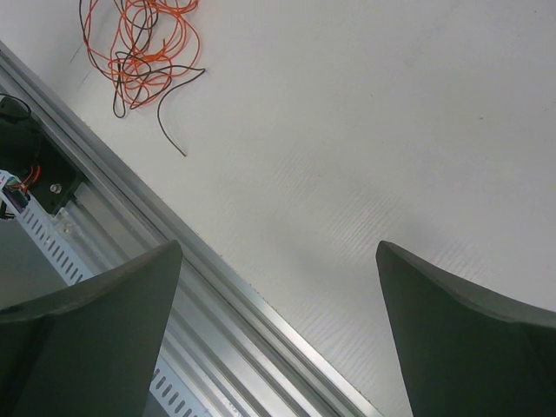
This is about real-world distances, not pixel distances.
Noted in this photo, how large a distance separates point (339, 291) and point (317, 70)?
230 mm

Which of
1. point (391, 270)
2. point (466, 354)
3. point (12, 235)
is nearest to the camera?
point (466, 354)

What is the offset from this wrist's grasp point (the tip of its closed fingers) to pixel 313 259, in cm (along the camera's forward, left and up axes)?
(19.0, -3.5, -3.4)

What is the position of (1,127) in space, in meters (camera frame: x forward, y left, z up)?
(0.399, 0.331, 0.094)

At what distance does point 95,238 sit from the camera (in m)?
0.419

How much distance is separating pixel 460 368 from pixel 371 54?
0.333 meters

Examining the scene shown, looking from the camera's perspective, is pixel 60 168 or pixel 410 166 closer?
pixel 410 166

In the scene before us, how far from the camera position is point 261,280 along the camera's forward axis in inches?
13.91

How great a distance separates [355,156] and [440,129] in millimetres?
82

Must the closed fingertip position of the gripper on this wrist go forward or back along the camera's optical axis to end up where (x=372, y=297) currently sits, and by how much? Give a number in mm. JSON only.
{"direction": "forward", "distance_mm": 171}

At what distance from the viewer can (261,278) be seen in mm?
354

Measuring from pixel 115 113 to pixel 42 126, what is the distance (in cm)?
12.4

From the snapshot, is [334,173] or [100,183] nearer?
[334,173]

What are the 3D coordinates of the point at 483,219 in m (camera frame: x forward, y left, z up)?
(0.300, -0.182, -0.011)

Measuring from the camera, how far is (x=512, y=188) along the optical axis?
0.974 feet

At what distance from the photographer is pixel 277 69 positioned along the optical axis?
0.373m

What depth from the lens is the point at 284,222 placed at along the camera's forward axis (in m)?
0.352

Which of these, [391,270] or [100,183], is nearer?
[391,270]

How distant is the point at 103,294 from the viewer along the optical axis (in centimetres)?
8.7

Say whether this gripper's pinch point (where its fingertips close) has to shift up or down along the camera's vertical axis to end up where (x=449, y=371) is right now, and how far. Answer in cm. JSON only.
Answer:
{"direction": "down", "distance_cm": 2.5}

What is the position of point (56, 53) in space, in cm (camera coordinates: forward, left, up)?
(47.4, 31.4, 21.6)

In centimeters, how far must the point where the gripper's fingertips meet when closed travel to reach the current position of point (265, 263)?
20.9

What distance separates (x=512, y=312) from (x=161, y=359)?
37.9 centimetres

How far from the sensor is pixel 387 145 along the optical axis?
331 mm

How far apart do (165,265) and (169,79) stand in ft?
1.127

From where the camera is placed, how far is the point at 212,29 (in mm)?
403

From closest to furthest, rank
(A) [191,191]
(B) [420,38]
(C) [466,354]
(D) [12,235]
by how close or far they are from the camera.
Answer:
(C) [466,354], (B) [420,38], (A) [191,191], (D) [12,235]
